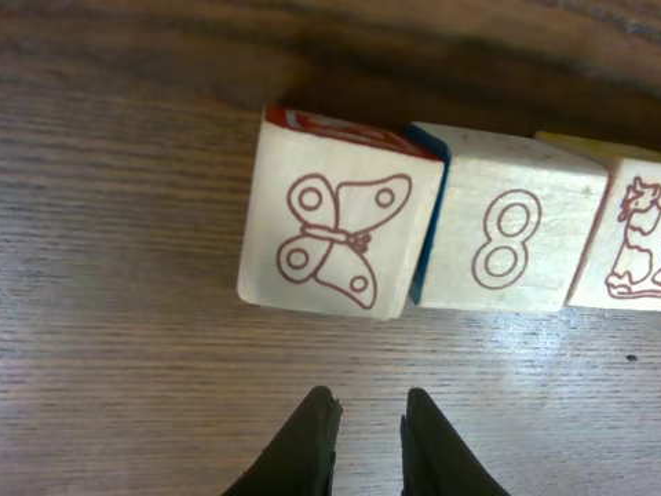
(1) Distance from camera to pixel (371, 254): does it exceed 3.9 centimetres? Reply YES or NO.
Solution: YES
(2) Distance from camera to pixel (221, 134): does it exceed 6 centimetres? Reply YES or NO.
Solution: YES
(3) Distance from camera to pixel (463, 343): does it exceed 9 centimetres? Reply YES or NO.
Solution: YES
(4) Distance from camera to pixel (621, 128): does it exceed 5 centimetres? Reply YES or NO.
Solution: YES
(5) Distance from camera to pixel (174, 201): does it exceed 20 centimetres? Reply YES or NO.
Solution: NO
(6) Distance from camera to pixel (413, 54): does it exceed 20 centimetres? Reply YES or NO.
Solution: NO
